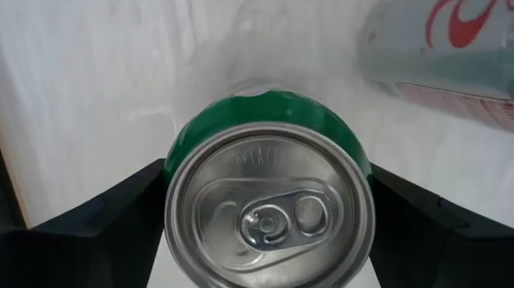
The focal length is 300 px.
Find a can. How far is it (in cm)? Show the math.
Position in the image: (269, 205)
Edges: (169, 187), (369, 187)
Size in pixels = 369 - 169 = 200 px
Actual size ≈ 5.1 cm
Depth = focal length × actual size / size in pixels = 300 × 5.1 / 200 = 7.7 cm
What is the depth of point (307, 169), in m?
0.075
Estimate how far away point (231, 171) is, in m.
0.077
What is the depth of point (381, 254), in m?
0.084
